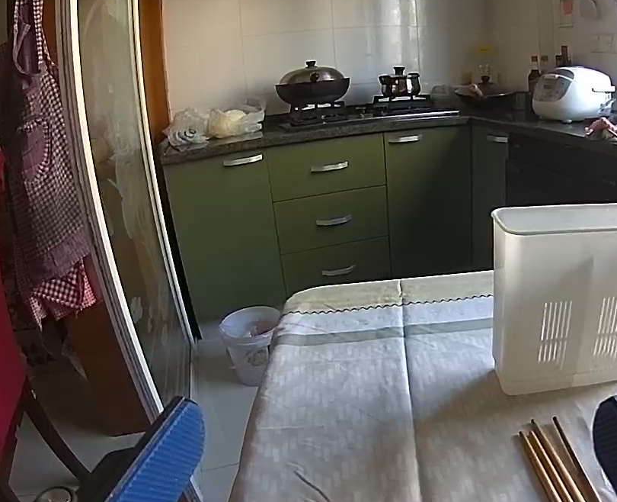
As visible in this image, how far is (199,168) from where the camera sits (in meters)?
1.729

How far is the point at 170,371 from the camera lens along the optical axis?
4.274 feet

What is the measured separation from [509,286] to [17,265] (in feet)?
4.065

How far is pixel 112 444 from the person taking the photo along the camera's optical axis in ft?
4.610

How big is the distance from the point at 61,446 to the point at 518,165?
1.798m

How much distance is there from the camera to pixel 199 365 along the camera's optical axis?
178.5 cm

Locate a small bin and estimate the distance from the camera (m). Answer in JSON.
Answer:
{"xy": [250, 333], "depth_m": 1.723}

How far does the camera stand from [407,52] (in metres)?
2.269

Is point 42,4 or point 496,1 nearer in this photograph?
point 42,4

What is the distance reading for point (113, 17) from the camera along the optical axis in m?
1.140

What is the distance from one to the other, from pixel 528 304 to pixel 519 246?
0.051 meters

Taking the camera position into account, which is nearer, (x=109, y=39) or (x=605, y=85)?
(x=109, y=39)

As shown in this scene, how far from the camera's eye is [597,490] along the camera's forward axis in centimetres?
25.7

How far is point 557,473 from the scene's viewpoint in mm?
281

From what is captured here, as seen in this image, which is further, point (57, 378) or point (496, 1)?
point (496, 1)

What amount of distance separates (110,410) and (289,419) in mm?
1255

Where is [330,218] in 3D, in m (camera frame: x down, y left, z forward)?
(-0.132, -0.087, 1.908)

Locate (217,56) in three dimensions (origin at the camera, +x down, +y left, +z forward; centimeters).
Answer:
(-93.1, 46.9, 211.0)
